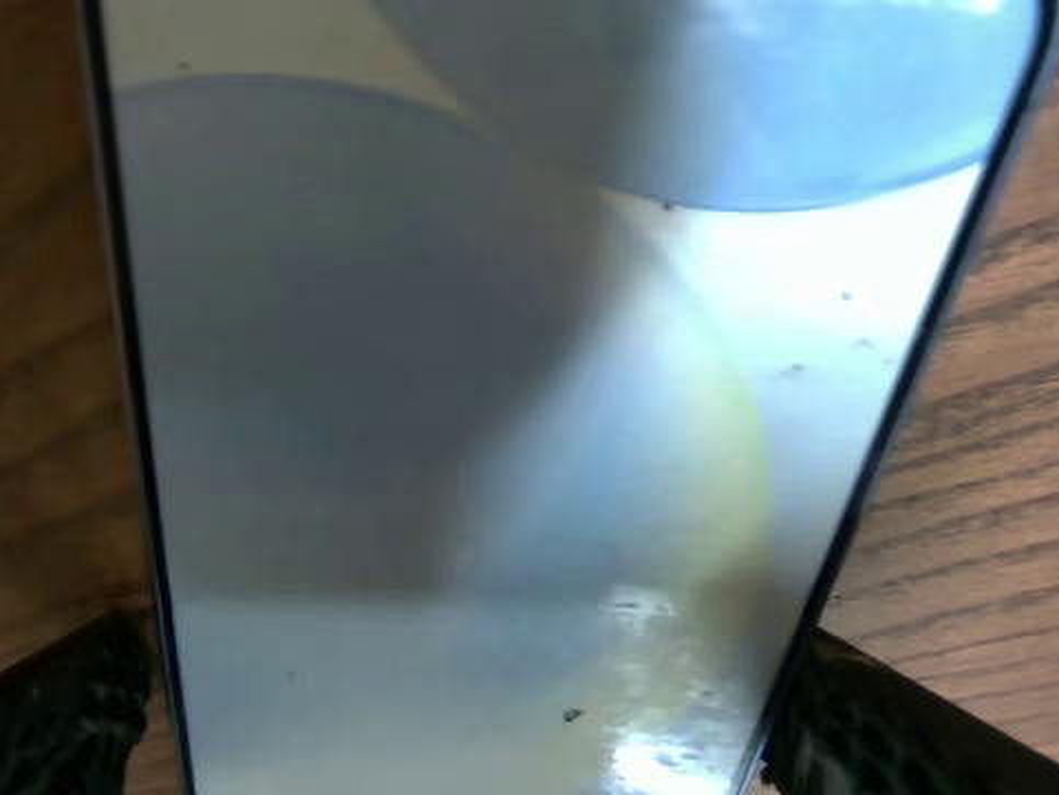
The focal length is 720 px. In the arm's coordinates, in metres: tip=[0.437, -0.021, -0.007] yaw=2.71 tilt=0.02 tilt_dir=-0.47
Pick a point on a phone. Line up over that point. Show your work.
Phone: pixel (541, 241)
Spot straight below the gripper: (451, 652)
Error right in the image ≈ 0.007 m
Error up in the image ≈ 0.057 m
Image right, in the arm's axes = (cos(yaw), sin(yaw)) = (cos(2.71), sin(2.71)) = (-0.908, 0.418)
Image up, in the arm's axes = (-sin(yaw), cos(yaw)) = (-0.418, -0.908)
Move = error right × image right + error up × image up = 0.007 × (-0.908, 0.418) + 0.057 × (-0.418, -0.908) = (-0.030, -0.049) m
Target = tip + move = (0.437, -0.021) + (-0.030, -0.049) = (0.407, -0.070) m
Distance to move = √((-0.030)² + (-0.049)²) = 0.057 m
Already lined up (within 0.02 m)? 0.057 ≥ 0.02, so no
